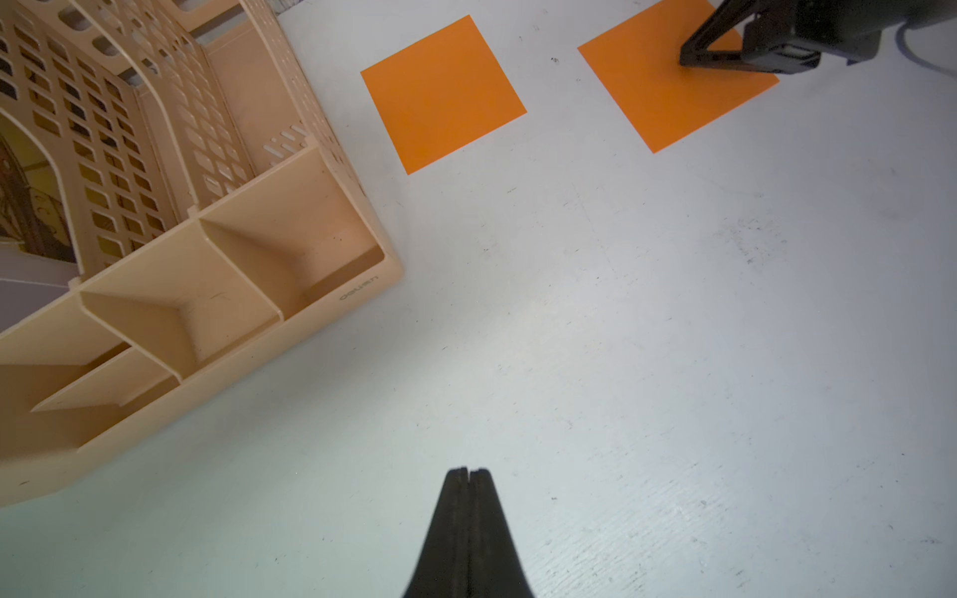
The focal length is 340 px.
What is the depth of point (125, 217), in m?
0.255
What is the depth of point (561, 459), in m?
0.239
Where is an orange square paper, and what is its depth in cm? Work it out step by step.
Position in the image: (440, 88)
Edges: (384, 123), (498, 63)
Apparent size = sqrt((498 - 384)^2 + (123 - 63)^2) = 129 px
Physical size ≈ 11.8 cm
Depth = focal length * physical size / apparent size = 340 * 11.8 / 129 = 31.1 cm
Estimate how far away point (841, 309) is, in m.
0.241
